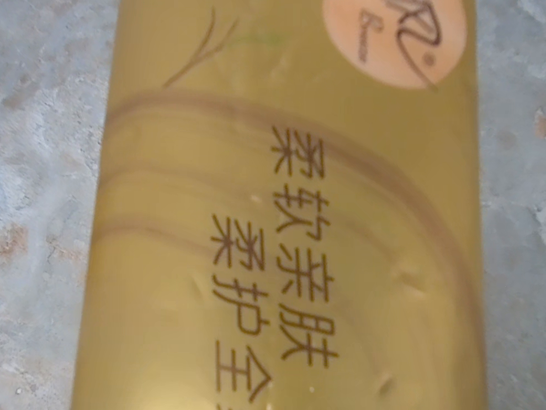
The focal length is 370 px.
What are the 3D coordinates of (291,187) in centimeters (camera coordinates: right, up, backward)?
(0.3, 0.2, -6.9)

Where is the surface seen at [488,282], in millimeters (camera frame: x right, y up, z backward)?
(83, -29, -142)

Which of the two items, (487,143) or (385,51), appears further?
(487,143)

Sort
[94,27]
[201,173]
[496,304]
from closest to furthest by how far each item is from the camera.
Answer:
1. [201,173]
2. [496,304]
3. [94,27]

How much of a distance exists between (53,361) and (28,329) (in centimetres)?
1.6

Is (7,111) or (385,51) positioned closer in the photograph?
(385,51)

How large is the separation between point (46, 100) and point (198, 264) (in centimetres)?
15.0

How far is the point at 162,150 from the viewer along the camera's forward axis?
7.0cm

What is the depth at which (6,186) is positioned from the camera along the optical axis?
161 mm

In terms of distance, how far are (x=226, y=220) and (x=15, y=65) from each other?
16.9 cm

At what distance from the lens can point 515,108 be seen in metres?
0.165

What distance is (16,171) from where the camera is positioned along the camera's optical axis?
6.43 inches

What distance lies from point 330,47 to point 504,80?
5.07 inches

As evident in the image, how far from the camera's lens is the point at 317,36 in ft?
0.253

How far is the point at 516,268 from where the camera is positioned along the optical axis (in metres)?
0.144

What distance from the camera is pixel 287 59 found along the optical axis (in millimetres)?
76

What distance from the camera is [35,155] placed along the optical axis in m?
0.166

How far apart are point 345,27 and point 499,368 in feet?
0.412

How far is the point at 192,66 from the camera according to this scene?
7.5cm

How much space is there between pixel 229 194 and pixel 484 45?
15.8 cm

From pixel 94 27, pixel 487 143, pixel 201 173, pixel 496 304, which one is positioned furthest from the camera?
pixel 94 27

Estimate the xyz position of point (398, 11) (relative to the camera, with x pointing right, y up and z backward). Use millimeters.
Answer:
(24, 34, -79)

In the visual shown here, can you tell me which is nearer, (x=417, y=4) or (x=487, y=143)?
(x=417, y=4)
